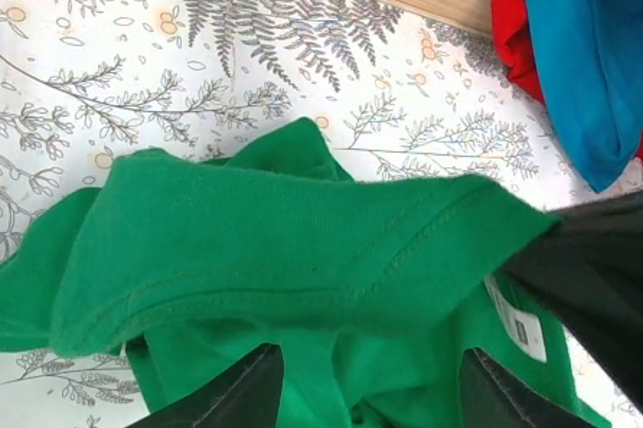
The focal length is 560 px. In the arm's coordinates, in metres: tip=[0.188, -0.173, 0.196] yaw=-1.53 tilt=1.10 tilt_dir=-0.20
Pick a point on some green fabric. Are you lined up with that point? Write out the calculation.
Green fabric: at (188, 262)
Spot straight below the gripper: (225, 374)
Error right in the image ~ -0.044 m
Error up in the image ~ 0.027 m
Image right, in the arm's axes = (cos(yaw), sin(yaw)) = (cos(-1.53), sin(-1.53)) = (0.041, -0.999)
Image up, in the arm's axes = (-sin(yaw), cos(yaw)) = (0.999, 0.041)
Move = error right * image right + error up * image up = -0.044 * (0.041, -0.999) + 0.027 * (0.999, 0.041) = (0.025, 0.045) m
New position = tip + move = (0.188, -0.173) + (0.025, 0.045) = (0.213, -0.128) m
Length of the move = sqrt(0.025**2 + 0.045**2) = 0.051 m
Lined up (within 0.02 m)? 0.051 >= 0.02, so no
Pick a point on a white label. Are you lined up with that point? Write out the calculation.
White label: at (524, 326)
Spot straight below the gripper: (225, 374)
Error right in the image ~ 0.064 m
Error up in the image ~ 0.013 m
Image right, in the arm's axes = (cos(yaw), sin(yaw)) = (cos(-1.53), sin(-1.53)) = (0.041, -0.999)
Image up, in the arm's axes = (-sin(yaw), cos(yaw)) = (0.999, 0.041)
Move = error right * image right + error up * image up = 0.064 * (0.041, -0.999) + 0.013 * (0.999, 0.041) = (0.016, -0.063) m
New position = tip + move = (0.188, -0.173) + (0.016, -0.063) = (0.204, -0.236) m
Length of the move = sqrt(0.016**2 + (-0.063)**2) = 0.065 m
Lined up (within 0.02 m)? 0.065 >= 0.02, so no
